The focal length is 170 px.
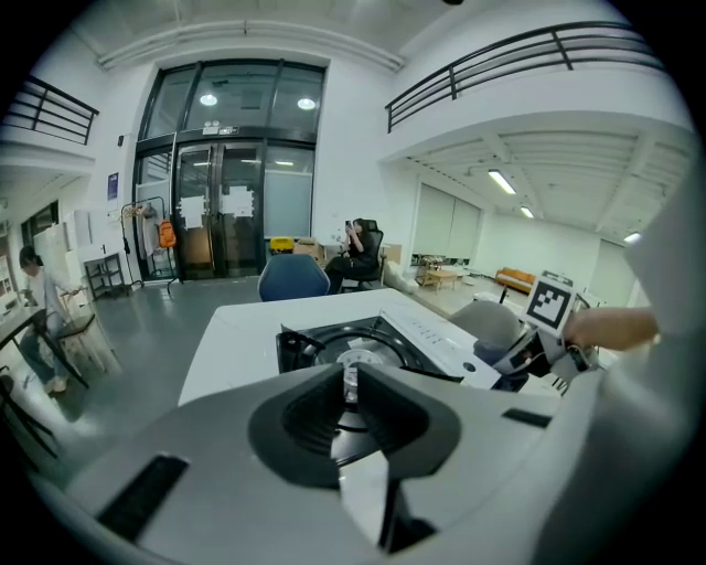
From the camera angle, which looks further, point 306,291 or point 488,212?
point 488,212

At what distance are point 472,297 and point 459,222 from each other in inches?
97.58

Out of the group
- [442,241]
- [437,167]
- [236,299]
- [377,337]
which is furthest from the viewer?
[442,241]

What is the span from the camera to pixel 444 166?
2938 millimetres

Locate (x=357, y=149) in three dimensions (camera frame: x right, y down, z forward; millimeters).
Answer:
(148, -2455, 2609)

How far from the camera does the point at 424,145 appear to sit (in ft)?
6.39

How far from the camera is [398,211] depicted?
3.38m

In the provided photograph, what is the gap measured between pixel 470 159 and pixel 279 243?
12.487 ft

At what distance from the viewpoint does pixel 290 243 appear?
9.024 ft

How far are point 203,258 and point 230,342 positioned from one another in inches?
124.90

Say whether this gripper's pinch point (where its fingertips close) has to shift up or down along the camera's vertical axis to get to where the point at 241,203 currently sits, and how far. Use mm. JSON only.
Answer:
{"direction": "up", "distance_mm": 1396}

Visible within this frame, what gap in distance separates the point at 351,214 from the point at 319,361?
310.7cm

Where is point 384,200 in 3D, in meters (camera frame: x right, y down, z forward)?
(0.703, -1.666, 3.165)

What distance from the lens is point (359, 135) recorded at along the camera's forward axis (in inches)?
98.73

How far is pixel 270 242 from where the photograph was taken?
2.63 m

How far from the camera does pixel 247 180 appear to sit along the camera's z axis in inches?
91.30

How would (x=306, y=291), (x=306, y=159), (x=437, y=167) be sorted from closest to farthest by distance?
(x=306, y=291), (x=306, y=159), (x=437, y=167)

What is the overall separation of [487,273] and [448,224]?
2.48 metres

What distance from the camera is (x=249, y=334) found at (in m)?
0.37

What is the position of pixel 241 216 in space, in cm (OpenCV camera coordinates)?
(-188.8, -112.7, 248.2)

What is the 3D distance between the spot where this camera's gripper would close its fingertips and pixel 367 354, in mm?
142

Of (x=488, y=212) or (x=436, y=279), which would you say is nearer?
(x=436, y=279)

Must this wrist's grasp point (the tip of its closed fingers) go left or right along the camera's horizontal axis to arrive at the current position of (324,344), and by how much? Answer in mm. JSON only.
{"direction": "left", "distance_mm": 45}

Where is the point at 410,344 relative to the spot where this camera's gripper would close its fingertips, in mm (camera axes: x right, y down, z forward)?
(95, 53, 152)

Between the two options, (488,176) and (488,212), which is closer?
(488,176)

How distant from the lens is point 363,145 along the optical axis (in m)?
2.61

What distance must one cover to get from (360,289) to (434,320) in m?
1.87
